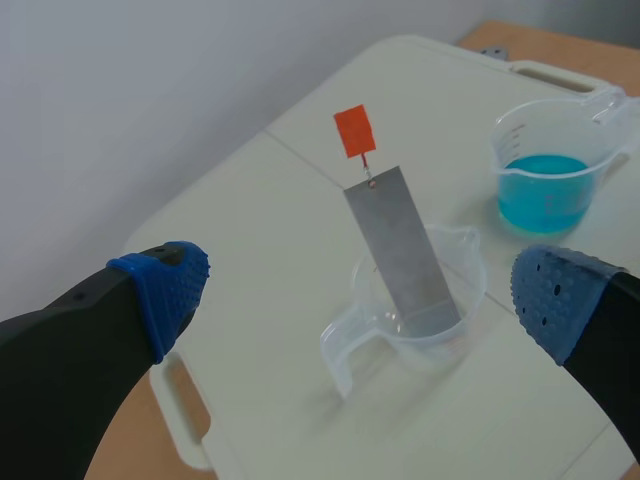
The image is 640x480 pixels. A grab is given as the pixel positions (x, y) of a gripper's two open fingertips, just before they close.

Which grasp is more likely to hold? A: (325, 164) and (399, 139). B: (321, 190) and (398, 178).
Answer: A

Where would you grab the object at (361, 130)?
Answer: [[325, 158], [398, 145]]

